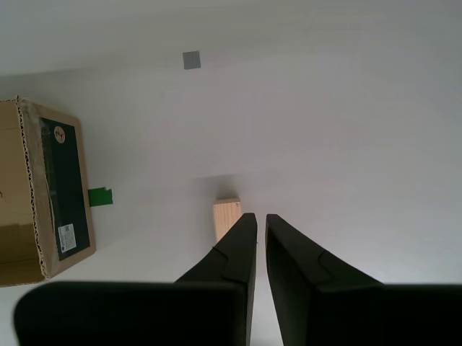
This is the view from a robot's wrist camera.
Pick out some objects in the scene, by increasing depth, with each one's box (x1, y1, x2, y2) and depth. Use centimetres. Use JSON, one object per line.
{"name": "cardboard box", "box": [0, 97, 95, 286], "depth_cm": 29.8}
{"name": "wooden block", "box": [213, 199, 243, 242], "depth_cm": 35.2}
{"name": "gray square", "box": [183, 50, 201, 70], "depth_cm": 40.8}
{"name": "green tape piece", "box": [88, 187, 113, 207], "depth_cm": 41.0}

